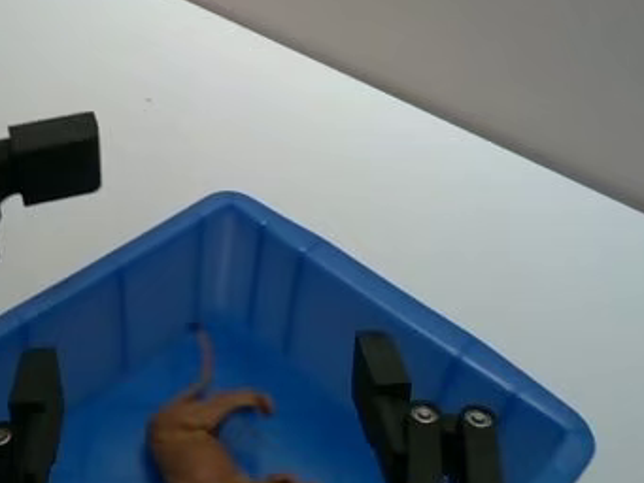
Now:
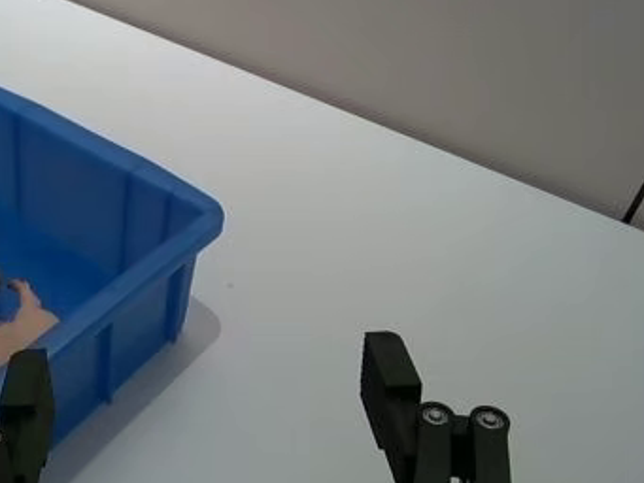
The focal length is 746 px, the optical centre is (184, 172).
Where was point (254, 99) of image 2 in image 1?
[535, 197]
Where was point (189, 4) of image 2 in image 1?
[451, 72]
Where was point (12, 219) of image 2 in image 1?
[277, 361]
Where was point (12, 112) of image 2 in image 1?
[297, 251]
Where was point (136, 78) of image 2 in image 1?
[391, 161]
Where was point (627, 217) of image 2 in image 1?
out of view
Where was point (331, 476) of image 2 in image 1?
out of view
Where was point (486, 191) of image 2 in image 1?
out of view
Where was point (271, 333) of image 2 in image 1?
out of view
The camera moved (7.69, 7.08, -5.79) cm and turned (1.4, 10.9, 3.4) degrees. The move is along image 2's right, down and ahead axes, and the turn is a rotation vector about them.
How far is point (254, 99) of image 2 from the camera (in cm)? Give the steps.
Same point in image 1: (535, 197)
Lens distortion: small
Corrected for the turn = (535, 197) rotated by (-1.4, -10.9, -3.4) degrees = (376, 198)
Shift in x = 376 - 254 = 122 px
Pixels from centre = 376 - 184 = 192 px
Depth = (focal length · move right - pixels from centre · move ahead) / shift = (746 · 7.69 - 192 · (-5.79)) / 122 = (5736.74 - (-1111.68)) / 122 = 6848.42 / 122 = 56.1 cm
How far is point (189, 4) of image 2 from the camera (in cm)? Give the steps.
Same point in image 1: (451, 72)
Lens distortion: small
Corrected for the turn = (451, 72) rotated by (-1.4, -10.9, -3.4) degrees = (293, 84)
Shift in x = 293 - 189 = 104 px
Pixels from centre = 293 - 184 = 109 px
Depth = (focal length · move right - pixels from centre · move ahead) / shift = (746 · 7.69 - 109 · (-5.79)) / 104 = (5736.74 - (-631.11)) / 104 = 6367.85 / 104 = 61.2 cm
